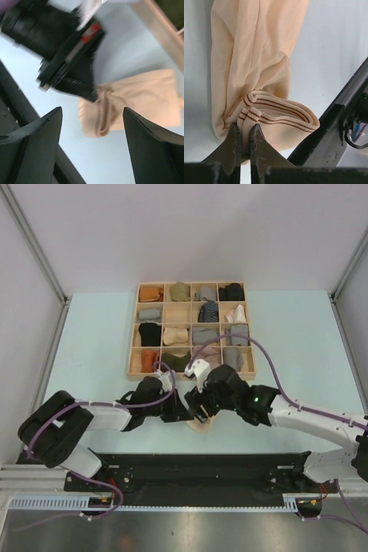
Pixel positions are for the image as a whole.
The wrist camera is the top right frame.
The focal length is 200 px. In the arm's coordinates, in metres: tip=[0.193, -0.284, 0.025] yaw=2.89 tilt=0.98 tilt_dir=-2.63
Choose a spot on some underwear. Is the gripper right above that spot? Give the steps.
Underwear: pixel (252, 52)
Going straight down, the gripper lands at: (227, 121)
Error right in the picture ≈ 0.001 m
Error up in the picture ≈ 0.055 m
Picture right, in the arm's axes = (cos(yaw), sin(yaw)) = (cos(2.89), sin(2.89)) = (-0.969, 0.249)
Picture up, in the arm's axes = (-sin(yaw), cos(yaw)) = (-0.249, -0.969)
Move = error right · picture right + error up · picture up = 0.001 · (-0.969, 0.249) + 0.055 · (-0.249, -0.969) = (-0.015, -0.053) m
New position = tip + move = (0.193, -0.284) + (-0.015, -0.053) = (0.178, -0.337) m
Length of the move = √((-0.015)² + (-0.053)²) = 0.055 m
Lined up (within 0.02 m)? 0.055 ≥ 0.02, so no
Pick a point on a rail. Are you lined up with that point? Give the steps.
Rail: pixel (362, 76)
Going straight down, the gripper lands at: (227, 121)
Error right in the picture ≈ 0.399 m
Error up in the picture ≈ -0.002 m
Picture right, in the arm's axes = (cos(yaw), sin(yaw)) = (cos(2.89), sin(2.89)) = (-0.969, 0.249)
Picture up, in the arm's axes = (-sin(yaw), cos(yaw)) = (-0.249, -0.969)
Move = error right · picture right + error up · picture up = 0.399 · (-0.969, 0.249) + (-0.002) · (-0.249, -0.969) = (-0.386, 0.101) m
New position = tip + move = (0.193, -0.284) + (-0.386, 0.101) = (-0.193, -0.183) m
Length of the move = √((-0.386)² + 0.101²) = 0.399 m
Lined up (within 0.02 m)? 0.399 ≥ 0.02, so no
